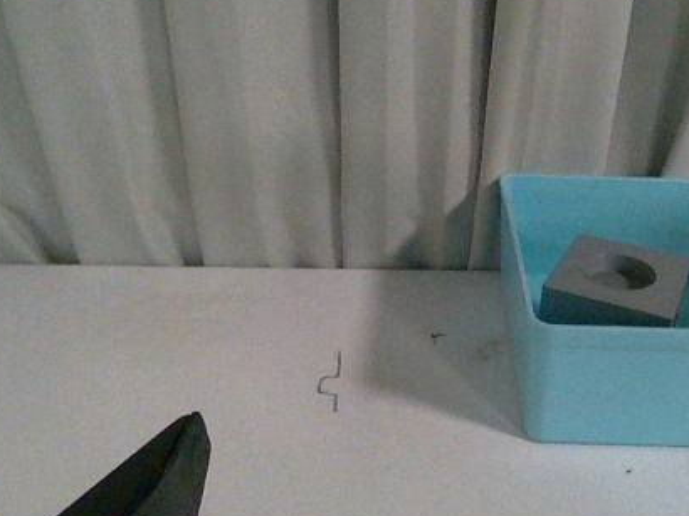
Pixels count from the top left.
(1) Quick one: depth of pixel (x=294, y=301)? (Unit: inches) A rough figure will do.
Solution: About 24 in.
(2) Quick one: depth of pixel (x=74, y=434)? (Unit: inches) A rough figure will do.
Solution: About 19 in.
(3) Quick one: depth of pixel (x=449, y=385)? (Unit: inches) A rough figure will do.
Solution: About 20 in.
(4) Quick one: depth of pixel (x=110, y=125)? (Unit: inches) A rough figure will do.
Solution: About 23 in.
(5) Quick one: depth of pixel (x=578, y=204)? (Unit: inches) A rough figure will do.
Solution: About 23 in.
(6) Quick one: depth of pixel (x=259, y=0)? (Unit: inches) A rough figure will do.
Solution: About 20 in.
